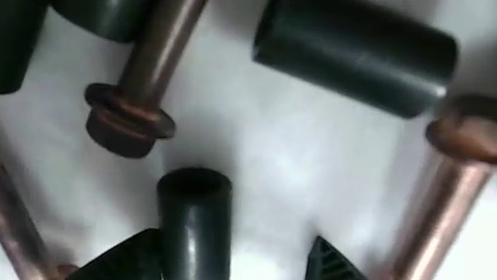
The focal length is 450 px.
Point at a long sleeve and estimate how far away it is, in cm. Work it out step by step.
Pixel: (354, 42)
Edges: (263, 11), (448, 84)
Size in pixels = √((448 − 263)² + (84 − 11)²) = 199 px
Actual size ≈ 4.2 cm
Distance = focal length × actual size / size in pixels = 450 × 4.2 / 199 = 9.5 cm
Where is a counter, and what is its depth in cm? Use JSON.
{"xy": [279, 172], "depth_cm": 12.4}
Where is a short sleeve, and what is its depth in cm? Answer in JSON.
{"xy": [195, 238], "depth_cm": 11.9}
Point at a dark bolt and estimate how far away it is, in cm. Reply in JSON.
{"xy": [149, 53], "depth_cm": 9.8}
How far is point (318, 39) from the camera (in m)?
0.09
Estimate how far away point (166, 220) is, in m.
0.12
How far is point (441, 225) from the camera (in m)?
0.12
